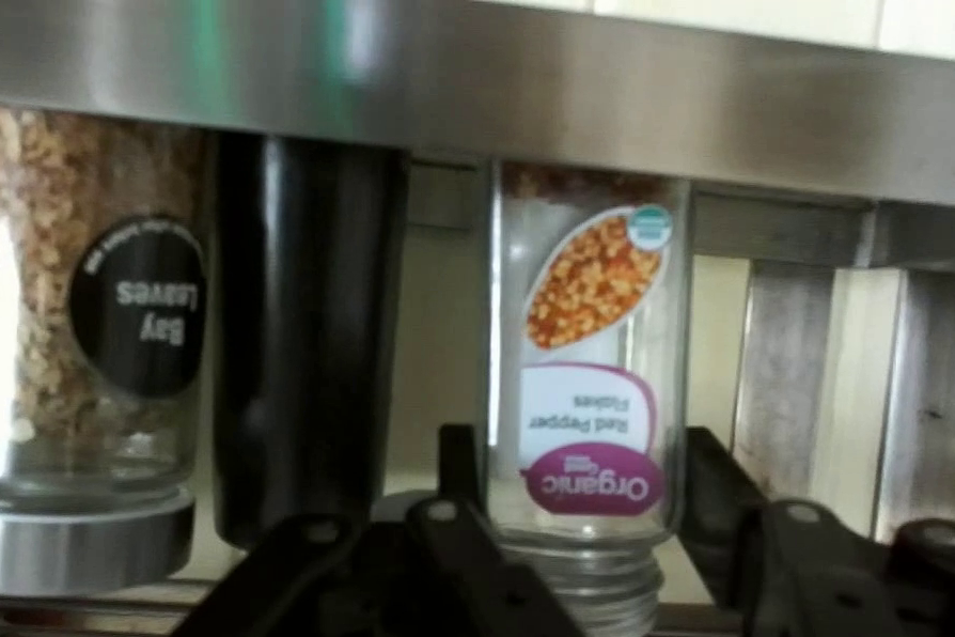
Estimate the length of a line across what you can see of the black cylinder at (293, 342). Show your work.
Real size ≈ 3.3 cm
Edge pixels: (219, 339), (392, 348)
Apparent size = sqrt((392 - 219)^2 + (348 - 339)^2) = 173 px
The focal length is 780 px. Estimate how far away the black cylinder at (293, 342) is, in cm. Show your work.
Distance = focal length * real size / apparent size = 780 * 3.3 / 173 = 14.9 cm
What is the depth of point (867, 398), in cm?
22.5
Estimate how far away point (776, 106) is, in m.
0.130
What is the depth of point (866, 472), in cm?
22.6
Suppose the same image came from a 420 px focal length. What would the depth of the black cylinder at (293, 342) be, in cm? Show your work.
Distance = focal length * real size / apparent size = 420 * 3.3 / 173 = 8.0 cm
